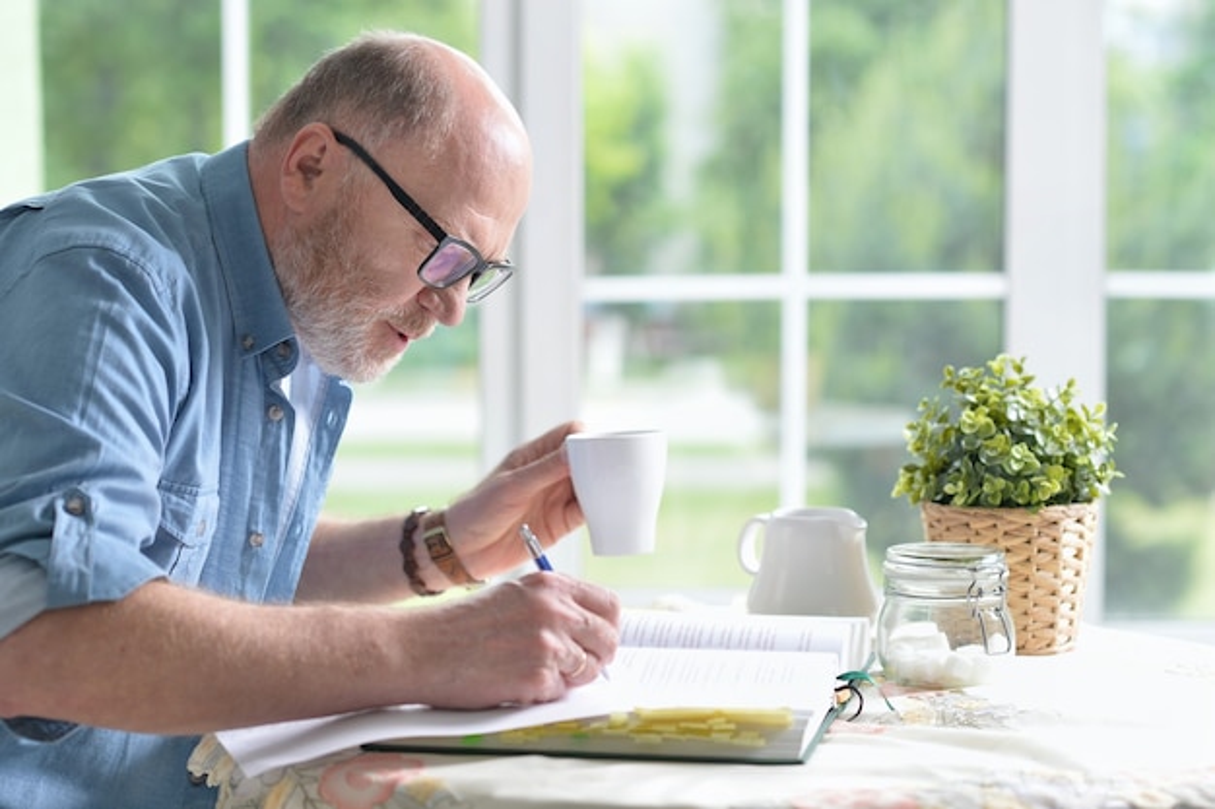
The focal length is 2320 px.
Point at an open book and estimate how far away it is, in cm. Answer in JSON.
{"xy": [631, 705], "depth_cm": 136.7}
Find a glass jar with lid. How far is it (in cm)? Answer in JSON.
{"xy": [944, 614], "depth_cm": 151.7}
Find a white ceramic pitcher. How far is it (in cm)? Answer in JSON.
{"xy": [808, 563], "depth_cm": 166.1}
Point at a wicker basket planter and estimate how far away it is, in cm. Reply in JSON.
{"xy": [1029, 563], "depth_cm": 159.5}
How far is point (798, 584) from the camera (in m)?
1.665
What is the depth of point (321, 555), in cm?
182.0
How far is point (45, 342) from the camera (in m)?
1.394
